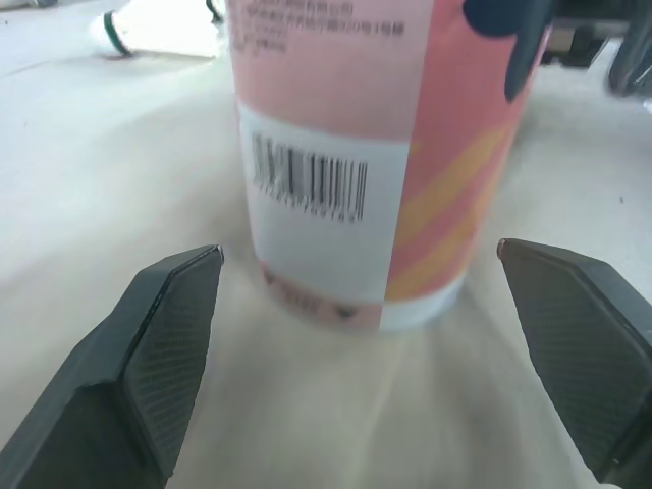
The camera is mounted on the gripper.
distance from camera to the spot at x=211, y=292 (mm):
95
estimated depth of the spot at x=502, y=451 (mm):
80
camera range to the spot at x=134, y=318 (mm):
64
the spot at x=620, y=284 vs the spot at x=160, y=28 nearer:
spot at x=620, y=284
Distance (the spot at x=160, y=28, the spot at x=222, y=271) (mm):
225
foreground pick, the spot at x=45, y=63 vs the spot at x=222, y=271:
spot at x=222, y=271
